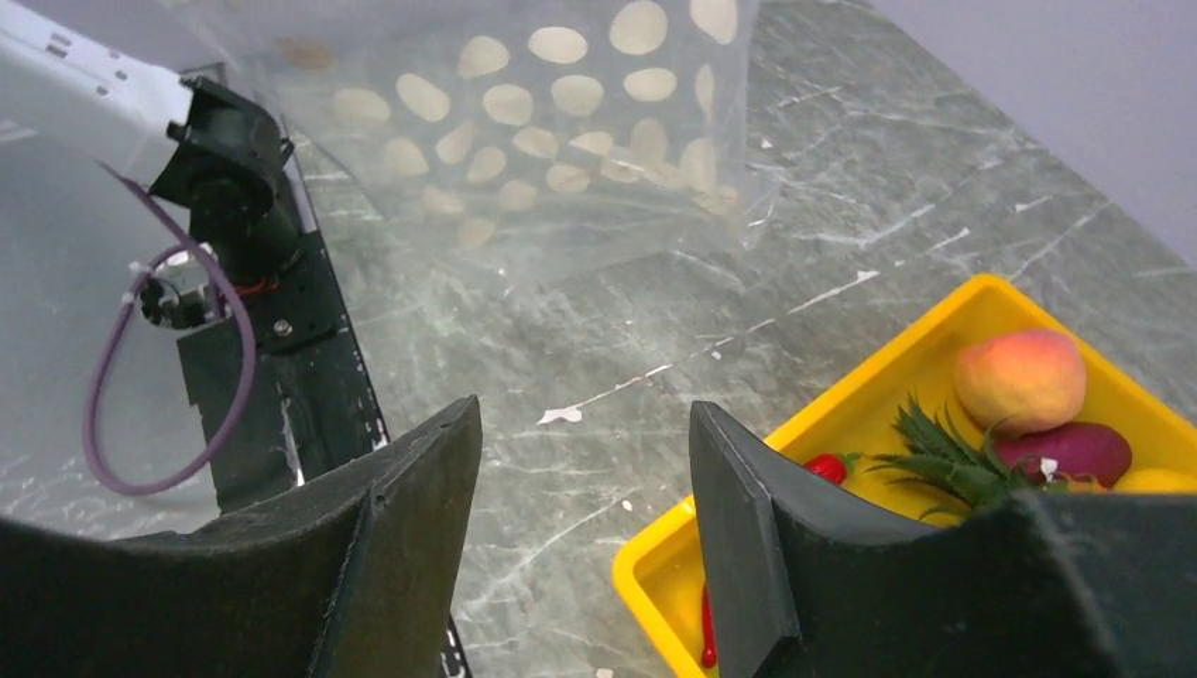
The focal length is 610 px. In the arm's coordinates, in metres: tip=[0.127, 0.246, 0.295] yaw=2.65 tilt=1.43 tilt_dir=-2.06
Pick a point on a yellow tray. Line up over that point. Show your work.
Yellow tray: pixel (841, 424)
Where the gripper would land: (597, 602)
Error right in the image ~ 0.175 m
Error up in the image ~ 0.118 m
Image right, in the arm's axes = (cos(yaw), sin(yaw)) = (cos(2.65), sin(2.65)) = (-0.882, 0.472)
Image up, in the arm's axes = (-sin(yaw), cos(yaw)) = (-0.472, -0.882)
Move = error right * image right + error up * image up = 0.175 * (-0.882, 0.472) + 0.118 * (-0.472, -0.882) = (-0.210, -0.021) m
New position = tip + move = (0.127, 0.246) + (-0.210, -0.021) = (-0.083, 0.225) m
Length of the move = sqrt((-0.210)**2 + (-0.021)**2) = 0.211 m
Lined up already (within 0.02 m)? 0.211 >= 0.02, so no
